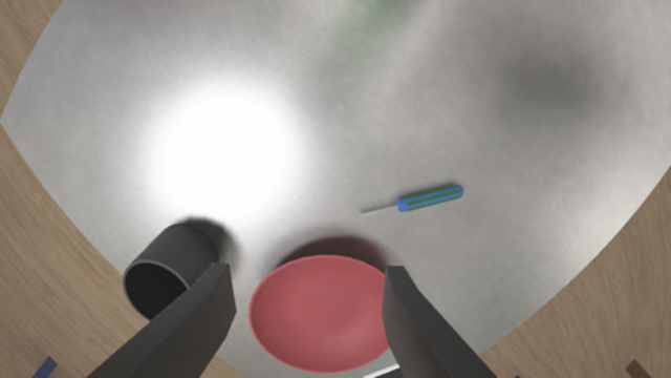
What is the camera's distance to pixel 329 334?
1.350ft

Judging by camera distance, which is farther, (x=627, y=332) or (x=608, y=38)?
(x=627, y=332)

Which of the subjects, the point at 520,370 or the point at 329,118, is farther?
the point at 520,370

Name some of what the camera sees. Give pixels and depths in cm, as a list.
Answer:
- screwdriver [424,200]: 34.7 cm
- bowl [321,314]: 40.1 cm
- mug [176,255]: 29.9 cm

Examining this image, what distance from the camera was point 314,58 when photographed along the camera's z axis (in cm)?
31.4

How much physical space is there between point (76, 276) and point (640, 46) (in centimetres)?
196.5

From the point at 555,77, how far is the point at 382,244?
11.64 inches

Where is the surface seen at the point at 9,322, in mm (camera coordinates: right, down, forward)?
(-2130, 875, 1281)

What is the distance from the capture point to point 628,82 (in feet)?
1.065

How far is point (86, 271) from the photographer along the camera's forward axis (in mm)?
1161

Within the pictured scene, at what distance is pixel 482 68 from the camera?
1.053ft

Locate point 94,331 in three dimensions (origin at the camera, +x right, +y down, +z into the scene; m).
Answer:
(-1.229, 0.726, 1.269)

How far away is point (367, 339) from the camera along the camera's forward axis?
0.400 meters

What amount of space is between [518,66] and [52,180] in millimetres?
609

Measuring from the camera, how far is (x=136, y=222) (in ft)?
1.179

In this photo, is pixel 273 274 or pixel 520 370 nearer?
pixel 273 274

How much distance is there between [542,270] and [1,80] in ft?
6.398

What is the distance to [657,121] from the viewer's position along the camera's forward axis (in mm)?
342
